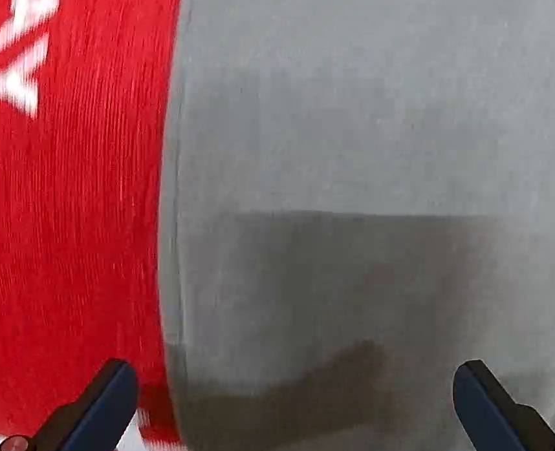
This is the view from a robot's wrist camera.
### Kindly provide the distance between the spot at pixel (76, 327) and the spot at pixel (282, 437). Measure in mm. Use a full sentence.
Between the spot at pixel (76, 327) and the spot at pixel (282, 437), the distance is 109 millimetres.

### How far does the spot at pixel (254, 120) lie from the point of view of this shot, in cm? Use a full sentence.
In camera coordinates, the spot at pixel (254, 120) has a depth of 15.7 centimetres.

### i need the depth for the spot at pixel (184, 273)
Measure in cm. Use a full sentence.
Along the camera's viewing axis, the spot at pixel (184, 273) is 16.0 centimetres out.

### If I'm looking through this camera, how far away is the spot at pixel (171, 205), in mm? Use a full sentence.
The spot at pixel (171, 205) is at a depth of 160 millimetres.

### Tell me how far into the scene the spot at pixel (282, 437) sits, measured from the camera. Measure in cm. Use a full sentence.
The z-distance from the camera to the spot at pixel (282, 437) is 16.7 centimetres.

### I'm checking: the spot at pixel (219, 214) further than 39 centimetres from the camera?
nope

